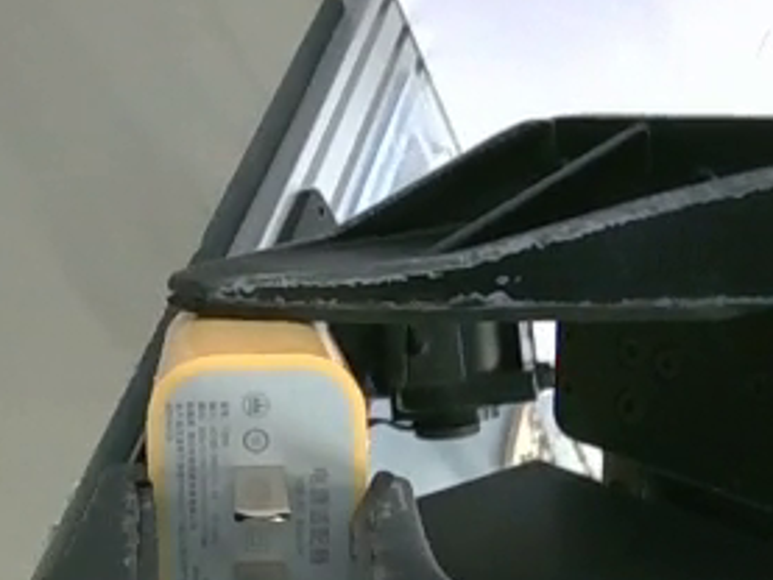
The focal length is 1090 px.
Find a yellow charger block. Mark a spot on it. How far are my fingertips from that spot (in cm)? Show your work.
Where the fingertips would meet: pixel (264, 496), depth ≈ 14.9 cm
Yellow charger block: pixel (258, 408), depth ≈ 13.4 cm
Ahead = object depth - fingertip depth = 13.4 - 14.9 = -1.5 cm
Right of the fingertips ≈ -0.1 cm
Down from the fingertips ≈ -1.3 cm
Straight-line distance = √(ahead² + right² + down²) = √((-1.5)² + (-0.1)² + (-1.3)²) = 2.0 cm
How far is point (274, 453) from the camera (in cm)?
13.4
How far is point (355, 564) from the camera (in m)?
0.126
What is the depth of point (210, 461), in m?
0.134
